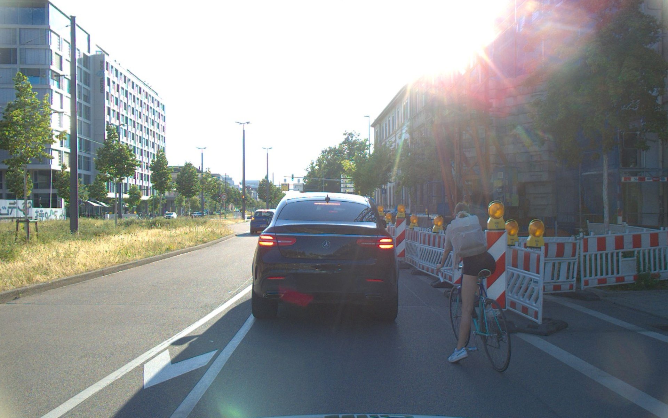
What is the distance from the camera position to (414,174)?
31.2 metres

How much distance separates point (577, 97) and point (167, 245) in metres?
14.1

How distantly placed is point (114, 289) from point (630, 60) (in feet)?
34.5

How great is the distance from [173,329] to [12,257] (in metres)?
7.42

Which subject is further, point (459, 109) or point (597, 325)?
point (459, 109)

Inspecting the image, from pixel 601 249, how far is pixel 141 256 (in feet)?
37.0

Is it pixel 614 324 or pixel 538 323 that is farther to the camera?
pixel 614 324

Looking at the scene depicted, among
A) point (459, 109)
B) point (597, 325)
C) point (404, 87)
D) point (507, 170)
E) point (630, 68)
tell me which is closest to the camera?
point (597, 325)

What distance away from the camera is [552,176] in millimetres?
16137

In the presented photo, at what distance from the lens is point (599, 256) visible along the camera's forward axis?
11.5 meters

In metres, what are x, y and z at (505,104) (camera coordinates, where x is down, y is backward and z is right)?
(-2.94, -17.14, 5.07)

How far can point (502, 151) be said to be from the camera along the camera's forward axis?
15.7m

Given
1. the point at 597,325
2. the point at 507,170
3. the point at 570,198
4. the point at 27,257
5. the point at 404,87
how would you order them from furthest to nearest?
the point at 404,87, the point at 570,198, the point at 507,170, the point at 27,257, the point at 597,325

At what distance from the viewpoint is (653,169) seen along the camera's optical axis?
15258 millimetres

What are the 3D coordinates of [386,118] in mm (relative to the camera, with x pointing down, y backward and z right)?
(-9630, -65174, 5467)

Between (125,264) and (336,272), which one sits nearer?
(336,272)

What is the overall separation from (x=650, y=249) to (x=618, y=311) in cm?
297

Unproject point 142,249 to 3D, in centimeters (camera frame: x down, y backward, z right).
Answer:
(131, -1766, -618)

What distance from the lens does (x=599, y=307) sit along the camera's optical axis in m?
9.17

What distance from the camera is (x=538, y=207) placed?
16421 millimetres

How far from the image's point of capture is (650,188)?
16648mm

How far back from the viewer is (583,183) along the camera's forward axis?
17.2 metres

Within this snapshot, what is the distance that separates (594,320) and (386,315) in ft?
10.0
